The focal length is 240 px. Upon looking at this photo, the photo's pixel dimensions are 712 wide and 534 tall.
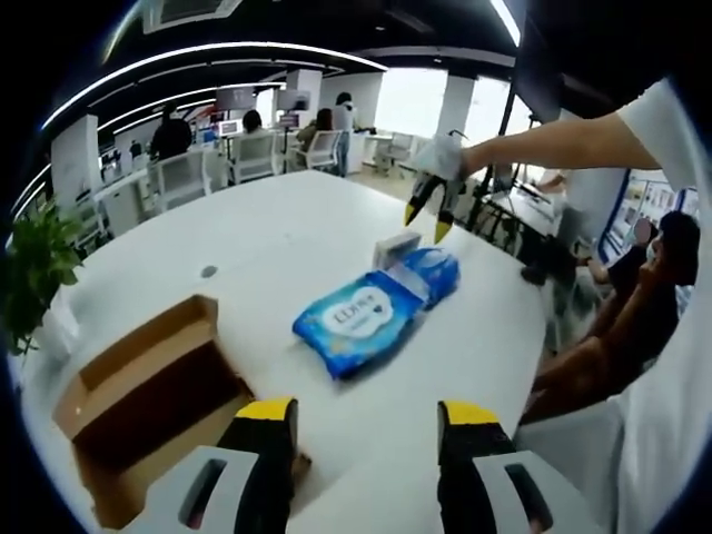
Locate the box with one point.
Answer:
(145, 389)

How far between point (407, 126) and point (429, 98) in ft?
2.857

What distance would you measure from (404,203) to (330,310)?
2.093ft

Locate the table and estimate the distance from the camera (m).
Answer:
(429, 216), 0.765 m

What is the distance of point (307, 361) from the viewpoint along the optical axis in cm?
30.9

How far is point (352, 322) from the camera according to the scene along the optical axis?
1.045 feet

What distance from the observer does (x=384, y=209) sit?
749mm

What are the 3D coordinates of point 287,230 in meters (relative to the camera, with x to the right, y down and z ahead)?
(-0.208, -0.149, 0.570)

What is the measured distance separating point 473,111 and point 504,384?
5153mm

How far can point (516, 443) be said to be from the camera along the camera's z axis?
0.748 ft

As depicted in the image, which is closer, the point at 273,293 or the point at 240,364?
the point at 240,364

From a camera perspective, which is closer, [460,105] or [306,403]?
[306,403]

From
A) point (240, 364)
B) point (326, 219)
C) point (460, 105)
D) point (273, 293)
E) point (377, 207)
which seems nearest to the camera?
point (240, 364)

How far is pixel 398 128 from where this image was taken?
4381 mm

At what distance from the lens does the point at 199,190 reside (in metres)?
1.514

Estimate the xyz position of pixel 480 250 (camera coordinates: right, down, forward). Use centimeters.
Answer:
(33.0, -11.0, 62.8)

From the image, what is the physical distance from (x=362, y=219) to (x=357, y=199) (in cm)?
17.3

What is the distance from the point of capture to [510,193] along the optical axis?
36.76 inches

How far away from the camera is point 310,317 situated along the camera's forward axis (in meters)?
0.315
